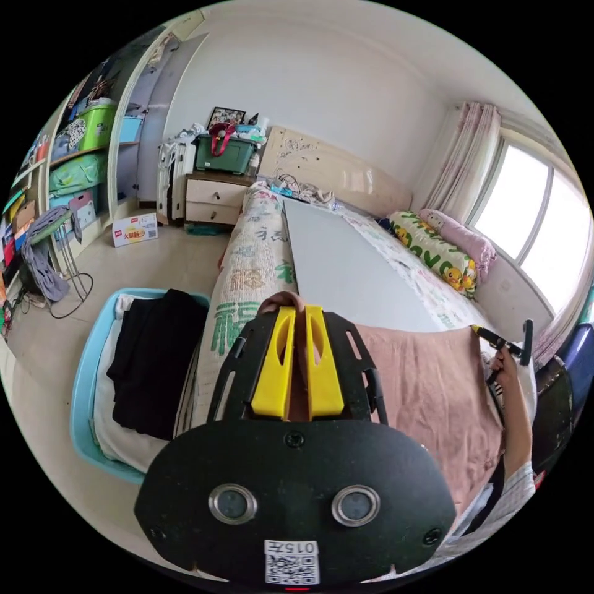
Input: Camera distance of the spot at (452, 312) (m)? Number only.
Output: 0.726
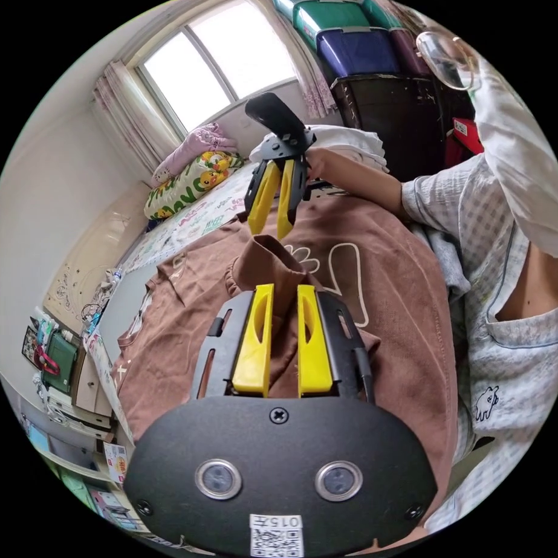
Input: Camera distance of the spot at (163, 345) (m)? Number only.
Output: 0.326
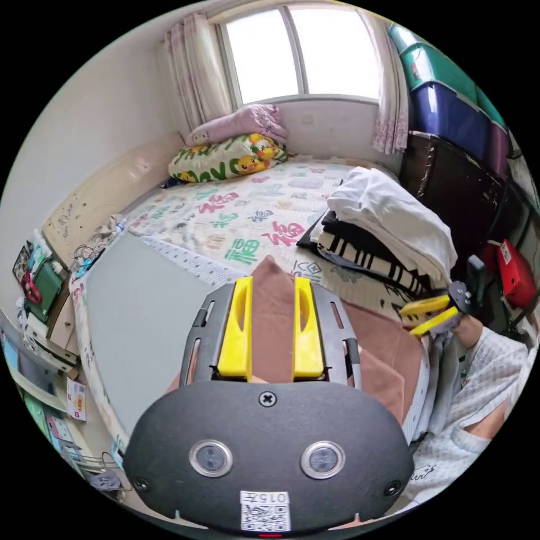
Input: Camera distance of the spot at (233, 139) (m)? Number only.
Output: 1.007
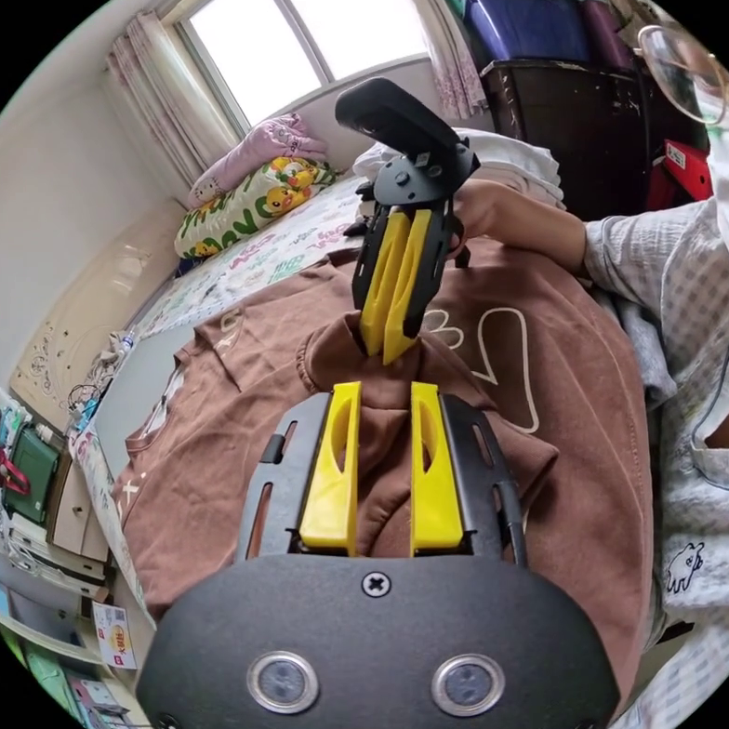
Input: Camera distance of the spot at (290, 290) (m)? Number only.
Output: 0.517
